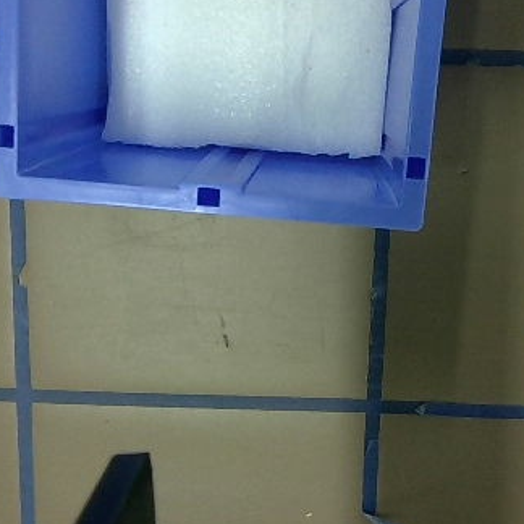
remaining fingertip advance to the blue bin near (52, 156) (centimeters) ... 23
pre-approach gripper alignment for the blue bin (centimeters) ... left: 15, up: 5
